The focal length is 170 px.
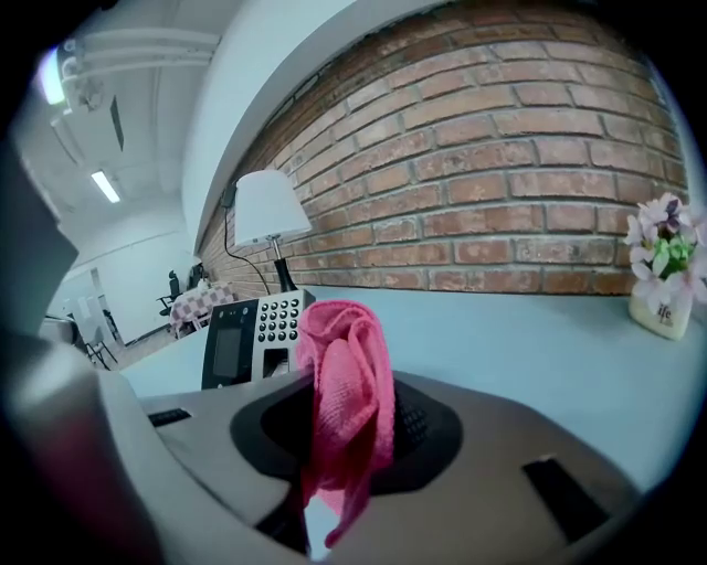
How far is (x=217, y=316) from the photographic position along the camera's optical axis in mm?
191

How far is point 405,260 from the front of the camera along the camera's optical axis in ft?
1.227

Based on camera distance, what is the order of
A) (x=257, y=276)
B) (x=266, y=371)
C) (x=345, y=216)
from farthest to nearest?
1. (x=257, y=276)
2. (x=345, y=216)
3. (x=266, y=371)

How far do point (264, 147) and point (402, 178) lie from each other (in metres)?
0.636

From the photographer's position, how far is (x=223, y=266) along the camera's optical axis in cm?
149.0

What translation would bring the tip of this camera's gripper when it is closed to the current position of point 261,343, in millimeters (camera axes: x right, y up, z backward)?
(-91, -15, -53)

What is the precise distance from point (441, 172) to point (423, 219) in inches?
3.92

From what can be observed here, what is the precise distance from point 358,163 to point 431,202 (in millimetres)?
202

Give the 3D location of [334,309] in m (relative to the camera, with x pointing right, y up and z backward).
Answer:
(-0.012, -0.019, -0.107)

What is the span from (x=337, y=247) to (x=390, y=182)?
23.3cm

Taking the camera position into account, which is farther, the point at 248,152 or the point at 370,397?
the point at 248,152

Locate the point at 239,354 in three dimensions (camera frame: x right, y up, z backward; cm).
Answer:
(-12.8, -8.3, -15.7)

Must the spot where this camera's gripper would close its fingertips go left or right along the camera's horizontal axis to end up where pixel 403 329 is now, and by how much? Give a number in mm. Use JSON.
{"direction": "right", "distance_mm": 92}

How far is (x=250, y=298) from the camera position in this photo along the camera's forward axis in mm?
1170

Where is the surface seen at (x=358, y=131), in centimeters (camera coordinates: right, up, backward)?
(1.4, 36.4, -32.5)

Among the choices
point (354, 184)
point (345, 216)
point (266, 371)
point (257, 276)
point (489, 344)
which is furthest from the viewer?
point (257, 276)

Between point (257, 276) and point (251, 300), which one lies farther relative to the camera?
point (257, 276)

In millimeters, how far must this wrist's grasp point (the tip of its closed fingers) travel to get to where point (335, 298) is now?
347

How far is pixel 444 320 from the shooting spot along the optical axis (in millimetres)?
252

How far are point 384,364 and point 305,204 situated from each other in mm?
555

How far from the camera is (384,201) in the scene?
35.6cm

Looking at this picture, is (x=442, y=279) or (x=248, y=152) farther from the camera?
(x=248, y=152)

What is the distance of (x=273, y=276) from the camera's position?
0.799 metres

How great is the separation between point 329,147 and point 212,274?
2708 mm

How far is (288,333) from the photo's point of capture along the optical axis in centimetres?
16.0

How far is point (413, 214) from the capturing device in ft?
1.078

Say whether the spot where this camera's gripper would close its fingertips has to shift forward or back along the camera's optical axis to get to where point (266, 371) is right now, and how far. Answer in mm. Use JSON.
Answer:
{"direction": "forward", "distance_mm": 41}
